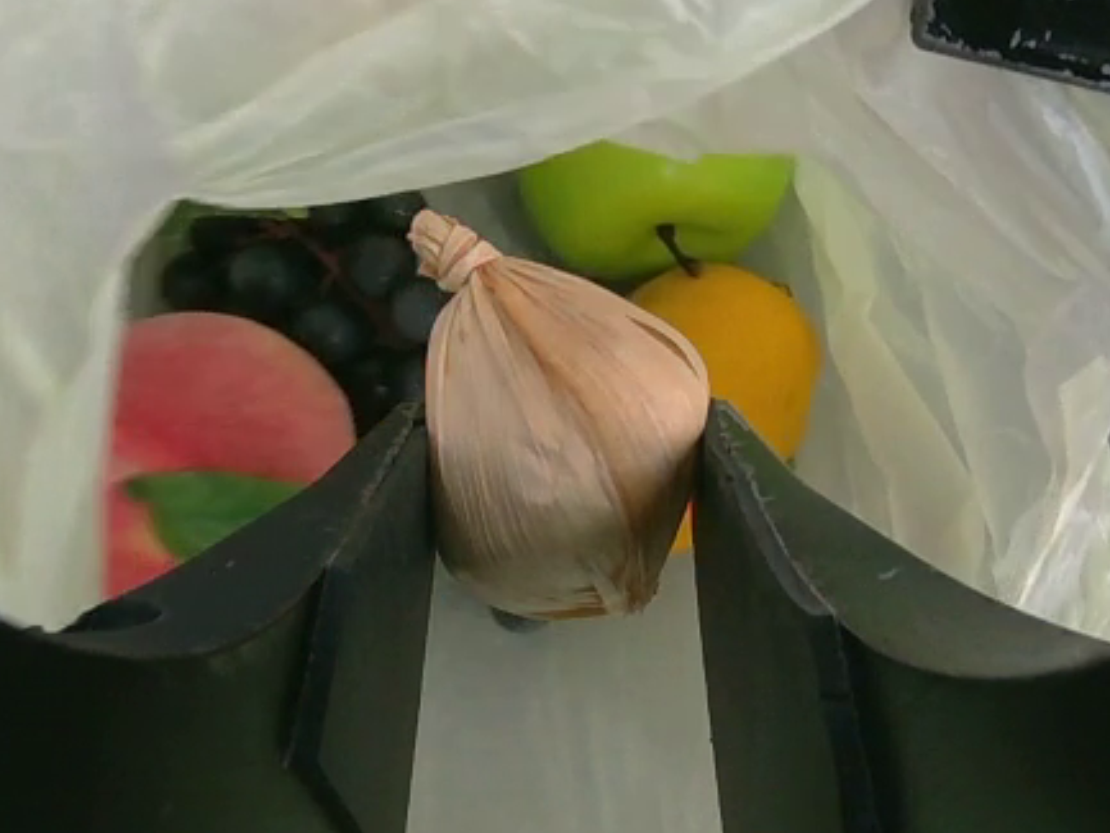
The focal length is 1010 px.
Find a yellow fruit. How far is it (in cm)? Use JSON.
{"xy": [757, 342], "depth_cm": 26.8}
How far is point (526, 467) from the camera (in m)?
0.123
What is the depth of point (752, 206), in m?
0.278
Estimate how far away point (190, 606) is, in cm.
7.6
